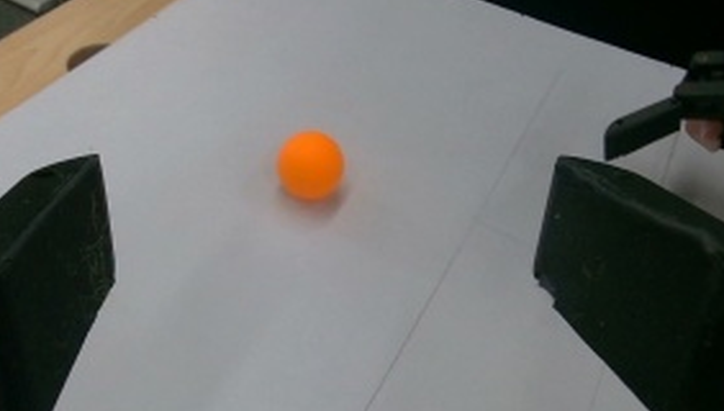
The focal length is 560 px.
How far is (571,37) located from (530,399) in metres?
0.343

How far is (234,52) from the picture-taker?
0.430 m

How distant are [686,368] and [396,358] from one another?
8.40 inches

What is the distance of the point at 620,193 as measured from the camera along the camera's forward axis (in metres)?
0.091

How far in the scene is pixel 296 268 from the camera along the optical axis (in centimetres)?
30.8

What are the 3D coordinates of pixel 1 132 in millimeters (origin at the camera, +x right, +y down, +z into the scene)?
(-236, -49, 339)

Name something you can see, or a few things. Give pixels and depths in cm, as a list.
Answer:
- ball (311, 165): 31.7 cm

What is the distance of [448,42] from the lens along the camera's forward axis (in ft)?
1.574

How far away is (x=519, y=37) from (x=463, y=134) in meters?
0.145

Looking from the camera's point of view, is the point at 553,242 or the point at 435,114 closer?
the point at 553,242

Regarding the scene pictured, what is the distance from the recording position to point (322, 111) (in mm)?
400

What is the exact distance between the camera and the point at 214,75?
40.8 cm

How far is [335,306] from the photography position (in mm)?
297

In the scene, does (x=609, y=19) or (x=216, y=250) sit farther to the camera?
(x=609, y=19)

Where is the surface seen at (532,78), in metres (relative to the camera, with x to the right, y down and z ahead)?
(0.131, -0.099, 0.463)

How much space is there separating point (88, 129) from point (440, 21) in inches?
12.06

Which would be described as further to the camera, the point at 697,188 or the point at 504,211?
the point at 697,188

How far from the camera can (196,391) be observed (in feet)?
0.829
